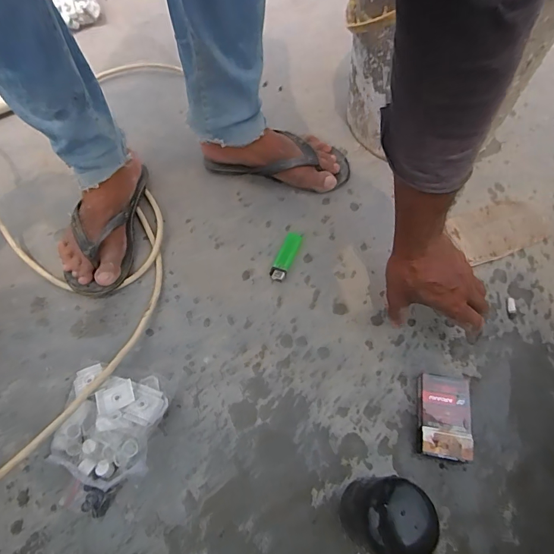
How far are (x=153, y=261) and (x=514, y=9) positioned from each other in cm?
50.8

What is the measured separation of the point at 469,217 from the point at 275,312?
0.35 metres

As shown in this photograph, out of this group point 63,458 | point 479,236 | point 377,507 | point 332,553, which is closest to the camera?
point 377,507

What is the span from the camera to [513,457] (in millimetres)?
455

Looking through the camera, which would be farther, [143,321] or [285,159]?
[285,159]

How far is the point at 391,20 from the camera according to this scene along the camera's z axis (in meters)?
0.47

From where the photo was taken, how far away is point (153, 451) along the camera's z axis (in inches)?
18.49

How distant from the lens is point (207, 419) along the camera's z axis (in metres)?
0.48

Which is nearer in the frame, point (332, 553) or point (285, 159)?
point (332, 553)

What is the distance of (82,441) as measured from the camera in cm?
45.3

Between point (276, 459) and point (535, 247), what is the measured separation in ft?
1.61

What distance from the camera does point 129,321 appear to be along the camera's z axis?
1.792ft

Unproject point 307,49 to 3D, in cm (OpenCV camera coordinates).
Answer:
(6.5, -48.1, 80.9)

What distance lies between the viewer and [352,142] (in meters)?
0.70

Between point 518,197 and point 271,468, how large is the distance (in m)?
0.56

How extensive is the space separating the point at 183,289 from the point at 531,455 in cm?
49.8

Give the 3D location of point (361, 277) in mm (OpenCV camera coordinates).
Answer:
(126, 0, 569)

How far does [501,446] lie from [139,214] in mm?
605

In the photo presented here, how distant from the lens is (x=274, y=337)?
1.742 ft

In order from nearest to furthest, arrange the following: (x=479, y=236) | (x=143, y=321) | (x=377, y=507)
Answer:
(x=377, y=507) → (x=143, y=321) → (x=479, y=236)

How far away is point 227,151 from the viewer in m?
0.62

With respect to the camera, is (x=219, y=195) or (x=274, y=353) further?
(x=219, y=195)

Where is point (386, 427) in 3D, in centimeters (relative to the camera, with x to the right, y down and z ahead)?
(13.5, 18.6, 47.1)
